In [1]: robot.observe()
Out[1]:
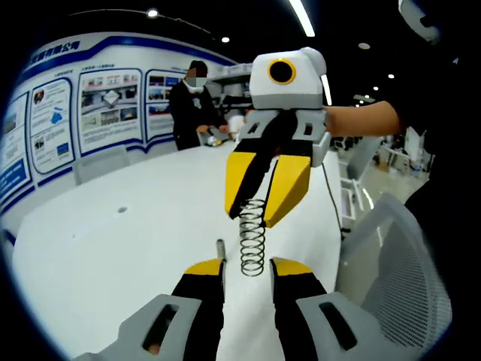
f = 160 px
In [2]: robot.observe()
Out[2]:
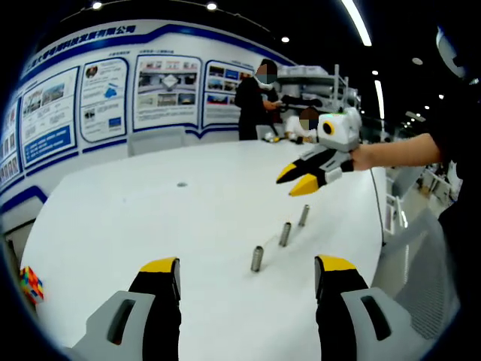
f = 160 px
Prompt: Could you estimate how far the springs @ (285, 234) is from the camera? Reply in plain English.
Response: Maybe 29 cm.

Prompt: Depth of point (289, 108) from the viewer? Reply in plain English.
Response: 241 cm from the camera.

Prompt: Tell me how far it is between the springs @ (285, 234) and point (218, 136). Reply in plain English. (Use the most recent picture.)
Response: The distance is about 240 cm.

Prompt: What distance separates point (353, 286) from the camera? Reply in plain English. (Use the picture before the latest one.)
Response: Its depth is about 20 cm.

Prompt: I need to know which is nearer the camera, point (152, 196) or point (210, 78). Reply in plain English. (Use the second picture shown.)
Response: The nearer one is point (152, 196).

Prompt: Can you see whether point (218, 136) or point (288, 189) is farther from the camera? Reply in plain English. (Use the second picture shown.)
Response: Point (218, 136), it's more distant.

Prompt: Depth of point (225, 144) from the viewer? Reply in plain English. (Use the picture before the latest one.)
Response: Depth: 152 cm.

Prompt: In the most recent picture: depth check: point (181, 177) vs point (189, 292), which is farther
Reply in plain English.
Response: Point (181, 177) lies farther out.

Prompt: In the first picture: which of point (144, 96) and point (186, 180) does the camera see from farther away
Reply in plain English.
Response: Point (144, 96) is the farther one.

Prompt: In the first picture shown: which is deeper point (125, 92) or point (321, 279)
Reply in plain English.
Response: Point (125, 92) is the farther one.

